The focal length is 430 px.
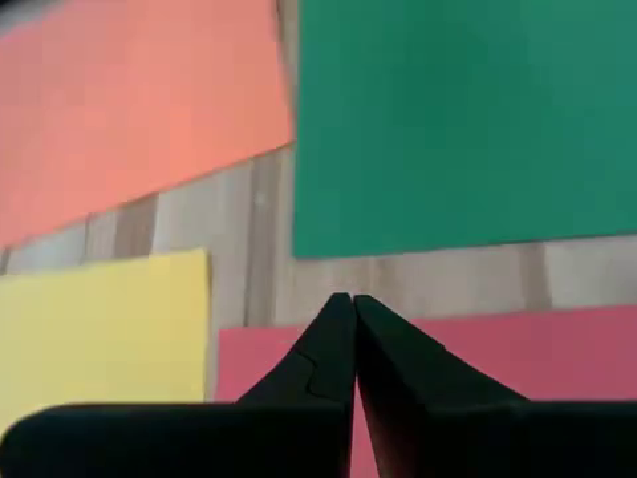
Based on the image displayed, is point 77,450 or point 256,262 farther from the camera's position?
point 256,262

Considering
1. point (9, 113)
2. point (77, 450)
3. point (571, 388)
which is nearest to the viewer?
point (77, 450)

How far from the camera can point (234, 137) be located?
27.5 centimetres

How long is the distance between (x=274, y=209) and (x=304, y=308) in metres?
0.062

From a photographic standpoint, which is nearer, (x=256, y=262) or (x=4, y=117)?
(x=256, y=262)

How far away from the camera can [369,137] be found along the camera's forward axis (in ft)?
0.789

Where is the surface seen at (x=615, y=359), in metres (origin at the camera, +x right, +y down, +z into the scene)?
(0.118, 0.048, 0.171)

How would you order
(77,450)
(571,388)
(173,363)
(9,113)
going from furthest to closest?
(9,113), (173,363), (571,388), (77,450)

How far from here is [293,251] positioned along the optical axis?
236 mm

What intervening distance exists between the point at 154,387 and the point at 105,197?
0.140 metres

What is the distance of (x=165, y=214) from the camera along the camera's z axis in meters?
0.276

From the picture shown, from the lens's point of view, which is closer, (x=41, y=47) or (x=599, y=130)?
(x=599, y=130)

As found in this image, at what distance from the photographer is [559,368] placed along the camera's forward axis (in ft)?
0.579

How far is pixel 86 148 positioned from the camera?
32.3 centimetres

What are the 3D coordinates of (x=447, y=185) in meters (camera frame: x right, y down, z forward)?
(0.065, -0.027, 0.217)

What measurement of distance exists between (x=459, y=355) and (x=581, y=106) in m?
0.131

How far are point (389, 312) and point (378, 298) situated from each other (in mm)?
122

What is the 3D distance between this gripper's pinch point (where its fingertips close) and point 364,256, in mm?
112

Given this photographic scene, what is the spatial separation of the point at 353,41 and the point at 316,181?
0.308 feet

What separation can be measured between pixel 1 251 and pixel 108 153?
0.113 meters

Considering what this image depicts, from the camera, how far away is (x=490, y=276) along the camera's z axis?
19.7 centimetres

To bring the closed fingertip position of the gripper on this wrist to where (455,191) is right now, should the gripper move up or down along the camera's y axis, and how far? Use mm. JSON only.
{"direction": "up", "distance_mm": 42}

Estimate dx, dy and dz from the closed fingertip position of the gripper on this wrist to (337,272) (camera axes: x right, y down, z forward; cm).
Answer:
(0.0, -0.1, 11.4)

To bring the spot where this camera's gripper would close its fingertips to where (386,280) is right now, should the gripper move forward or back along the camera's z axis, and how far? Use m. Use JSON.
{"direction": "forward", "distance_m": 0.104}

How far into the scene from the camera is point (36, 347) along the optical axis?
0.281 metres

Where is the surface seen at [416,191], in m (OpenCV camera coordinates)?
(0.050, -0.024, 0.222)

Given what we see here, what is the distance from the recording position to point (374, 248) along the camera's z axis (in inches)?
8.65
